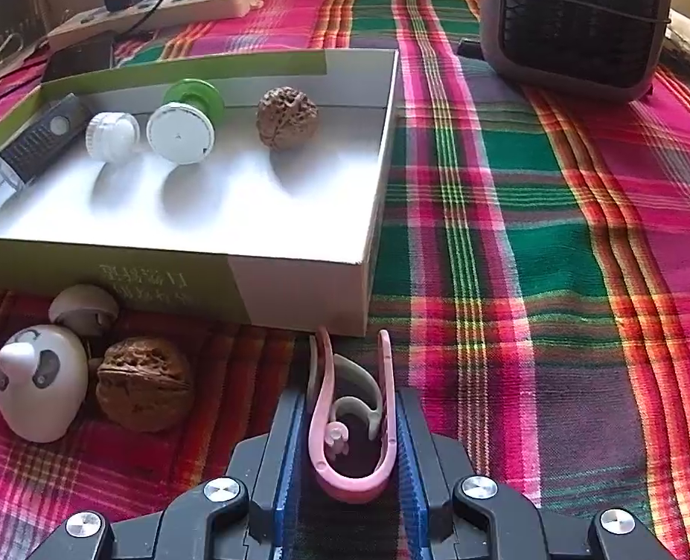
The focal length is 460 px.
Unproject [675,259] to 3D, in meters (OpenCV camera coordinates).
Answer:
(0.142, -0.009, 0.159)

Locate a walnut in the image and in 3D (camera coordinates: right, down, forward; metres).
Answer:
(143,382), at (-0.056, 0.028, 0.116)

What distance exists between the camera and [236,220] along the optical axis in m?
0.185

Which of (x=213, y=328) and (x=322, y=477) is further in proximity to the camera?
(x=213, y=328)

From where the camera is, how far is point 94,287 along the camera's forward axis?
14.3cm

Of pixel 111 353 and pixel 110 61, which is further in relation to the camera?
pixel 110 61

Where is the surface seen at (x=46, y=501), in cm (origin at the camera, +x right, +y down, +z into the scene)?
(-9.6, 7.1, 11.1)

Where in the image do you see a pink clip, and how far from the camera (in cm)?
(350, 442), 11.7 cm

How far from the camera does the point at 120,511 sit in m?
0.111

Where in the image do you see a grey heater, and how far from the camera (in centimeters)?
[574,4], 20.1 centimeters

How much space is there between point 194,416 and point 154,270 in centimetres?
4.7

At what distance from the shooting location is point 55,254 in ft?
0.452

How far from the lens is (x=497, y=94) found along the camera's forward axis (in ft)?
0.812

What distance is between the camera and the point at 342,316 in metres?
0.136

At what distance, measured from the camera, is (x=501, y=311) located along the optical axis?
0.149 meters

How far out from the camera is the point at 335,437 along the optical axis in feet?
0.363

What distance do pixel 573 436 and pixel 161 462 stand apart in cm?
12.4

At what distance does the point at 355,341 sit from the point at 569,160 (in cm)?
14.6

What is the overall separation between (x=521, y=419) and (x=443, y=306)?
0.047 meters

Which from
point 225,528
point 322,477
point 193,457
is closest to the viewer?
point 225,528
